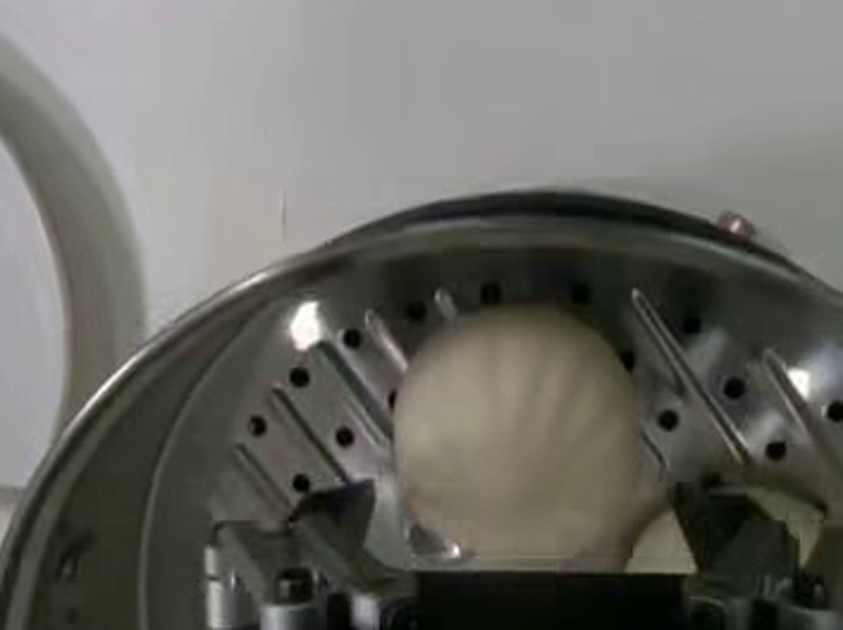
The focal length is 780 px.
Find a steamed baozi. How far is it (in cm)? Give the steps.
Location: (517, 440)
Edge pixels: (400, 462), (637, 416)
Apparent size = sqrt((637 - 400)^2 + (462 - 416)^2) = 241 px
True size: about 7.6 cm
Depth = focal length * true size / apparent size = 780 * 7.6 / 241 = 24.6 cm
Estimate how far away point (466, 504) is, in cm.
23.7
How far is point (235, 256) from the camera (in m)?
0.40
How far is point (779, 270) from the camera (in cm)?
17.1
